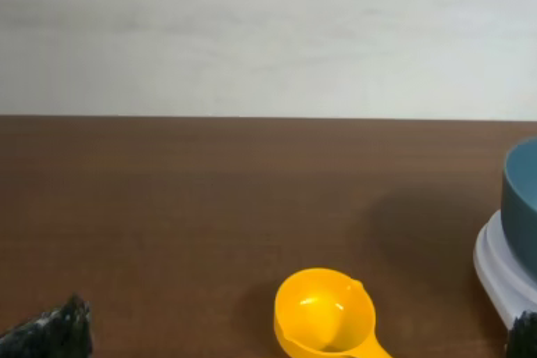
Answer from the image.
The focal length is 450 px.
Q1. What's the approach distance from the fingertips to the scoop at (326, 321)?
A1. Around 16.1 cm.

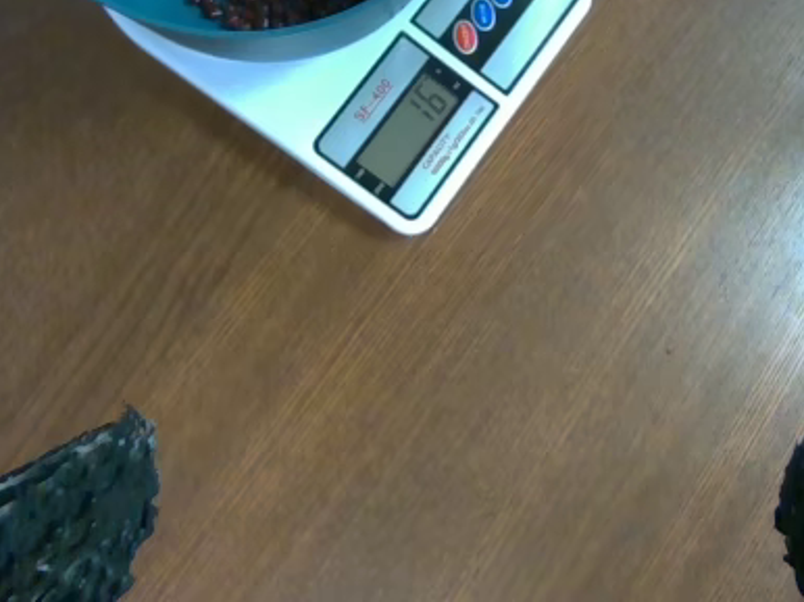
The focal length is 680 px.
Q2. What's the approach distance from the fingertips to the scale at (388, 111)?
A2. Around 22.4 cm.

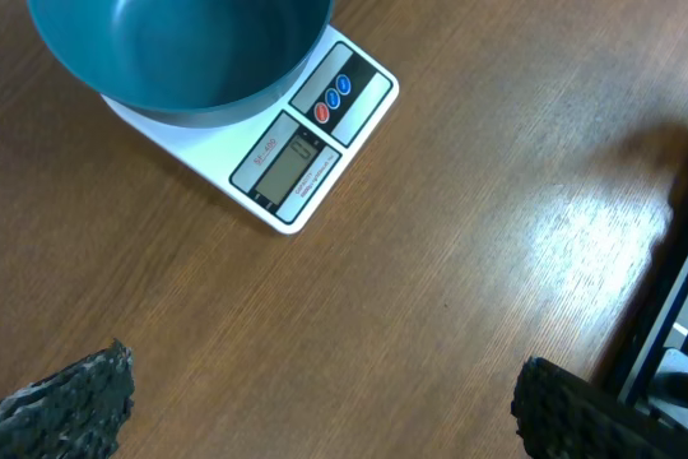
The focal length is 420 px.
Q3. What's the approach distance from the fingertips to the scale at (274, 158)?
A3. Around 22.2 cm.

